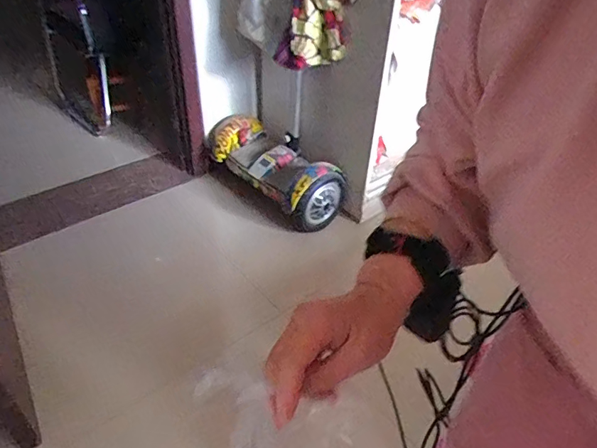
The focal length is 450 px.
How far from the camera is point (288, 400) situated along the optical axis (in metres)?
0.316

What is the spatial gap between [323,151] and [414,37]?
566 millimetres

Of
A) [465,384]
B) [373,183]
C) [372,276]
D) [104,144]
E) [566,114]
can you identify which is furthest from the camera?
[104,144]

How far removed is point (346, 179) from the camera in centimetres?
165.6

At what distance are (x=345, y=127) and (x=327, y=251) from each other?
1.683 ft

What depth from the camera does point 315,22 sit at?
1378 millimetres

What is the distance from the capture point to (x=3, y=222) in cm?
183.5

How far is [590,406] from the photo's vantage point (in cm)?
50.5

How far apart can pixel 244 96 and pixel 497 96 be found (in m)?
1.806

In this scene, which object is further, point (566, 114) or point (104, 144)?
point (104, 144)

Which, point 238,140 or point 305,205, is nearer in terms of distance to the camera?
point 305,205

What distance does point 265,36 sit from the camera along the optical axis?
1.554 m

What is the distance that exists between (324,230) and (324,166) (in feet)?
0.973

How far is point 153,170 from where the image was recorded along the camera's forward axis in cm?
211.6

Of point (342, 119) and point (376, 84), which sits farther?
point (342, 119)

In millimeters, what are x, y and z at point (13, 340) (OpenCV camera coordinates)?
(-696, 286, 1111)

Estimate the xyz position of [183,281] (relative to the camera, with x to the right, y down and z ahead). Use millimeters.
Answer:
(-439, 219, 1736)

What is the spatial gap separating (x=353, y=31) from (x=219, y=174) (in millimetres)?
835

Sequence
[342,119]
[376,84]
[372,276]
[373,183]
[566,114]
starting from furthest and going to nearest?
[373,183] > [342,119] > [376,84] > [372,276] > [566,114]

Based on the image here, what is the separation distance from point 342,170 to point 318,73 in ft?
1.186

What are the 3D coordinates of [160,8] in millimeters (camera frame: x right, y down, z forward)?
(-372, -579, 1223)

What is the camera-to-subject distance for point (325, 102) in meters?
1.503

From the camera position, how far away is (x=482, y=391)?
0.602 metres
